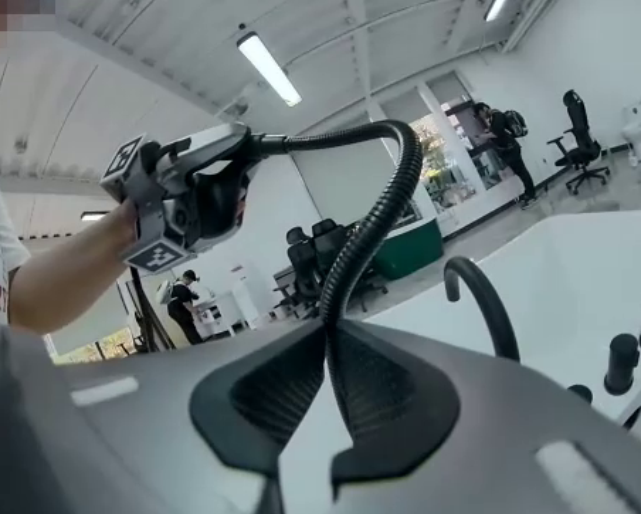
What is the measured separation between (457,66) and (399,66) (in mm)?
1138

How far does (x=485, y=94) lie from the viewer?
2.29m

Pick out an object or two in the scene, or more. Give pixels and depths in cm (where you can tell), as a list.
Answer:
- curved black spout (487, 296): 18.0 cm
- hose (385, 198)

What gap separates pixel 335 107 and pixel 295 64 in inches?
47.73

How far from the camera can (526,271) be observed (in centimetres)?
66.2

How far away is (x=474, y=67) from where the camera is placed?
221.3cm

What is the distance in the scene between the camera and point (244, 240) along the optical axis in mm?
3852

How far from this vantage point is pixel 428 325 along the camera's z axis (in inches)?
31.00

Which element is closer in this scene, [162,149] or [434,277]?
[162,149]

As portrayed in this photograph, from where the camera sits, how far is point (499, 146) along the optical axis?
2.17 meters

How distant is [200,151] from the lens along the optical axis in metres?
0.19

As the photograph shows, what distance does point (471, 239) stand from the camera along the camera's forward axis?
2528 millimetres

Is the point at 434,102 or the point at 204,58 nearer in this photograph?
the point at 204,58

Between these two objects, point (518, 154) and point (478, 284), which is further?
point (518, 154)

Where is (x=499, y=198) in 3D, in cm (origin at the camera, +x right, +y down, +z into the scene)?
(285.3, -82.5, 264.4)

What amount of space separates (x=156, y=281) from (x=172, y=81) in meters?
3.87

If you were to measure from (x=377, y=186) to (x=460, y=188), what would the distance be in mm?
1384

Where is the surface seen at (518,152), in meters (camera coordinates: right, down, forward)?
(2.755, -1.325, 2.015)
